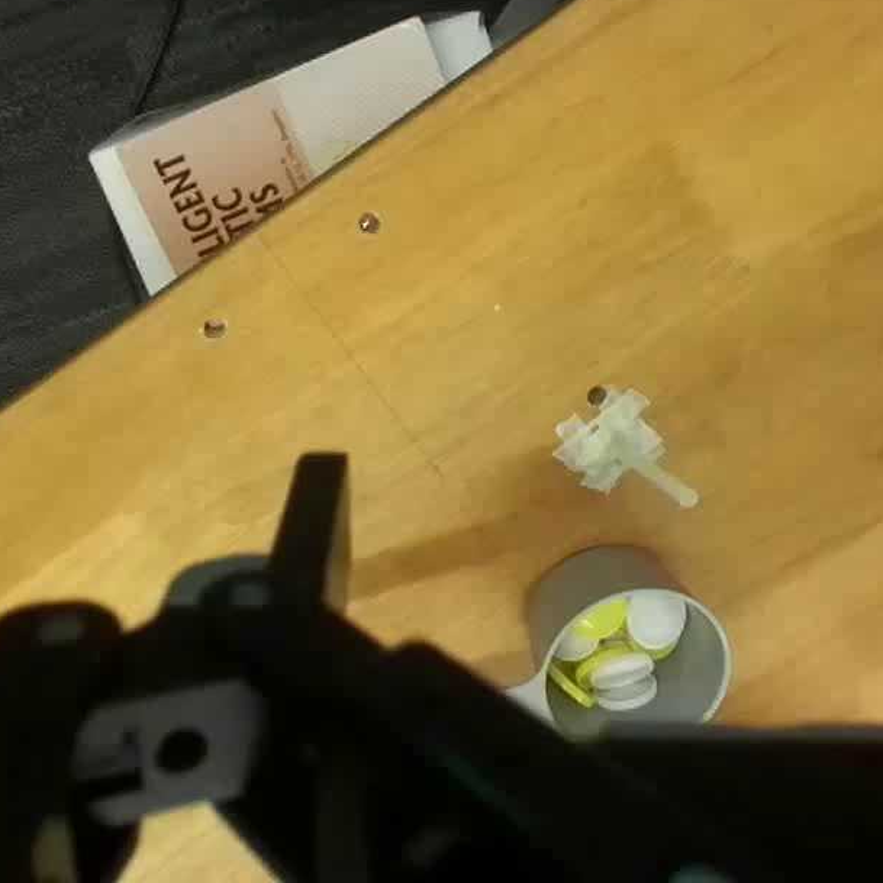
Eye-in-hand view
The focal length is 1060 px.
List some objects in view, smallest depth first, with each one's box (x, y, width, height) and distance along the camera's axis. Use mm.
- gray cup: [507, 545, 224, 192], 491 mm
- white cardboard box: [90, 13, 399, 281], 808 mm

